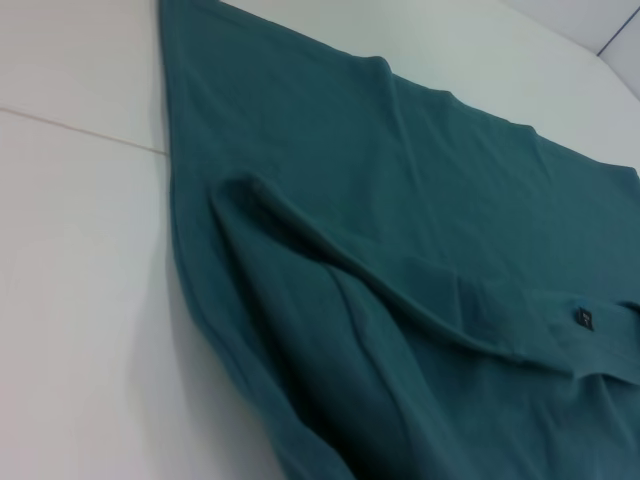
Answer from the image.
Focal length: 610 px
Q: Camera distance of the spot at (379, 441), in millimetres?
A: It's roughly 245mm from the lens.
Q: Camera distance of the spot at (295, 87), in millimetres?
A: It's roughly 421mm from the lens.
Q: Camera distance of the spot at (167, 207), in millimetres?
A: It's roughly 285mm from the lens.
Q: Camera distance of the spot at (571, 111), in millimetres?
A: It's roughly 742mm from the lens.
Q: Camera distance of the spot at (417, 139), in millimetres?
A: It's roughly 466mm from the lens.
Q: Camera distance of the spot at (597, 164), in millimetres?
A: It's roughly 639mm from the lens.
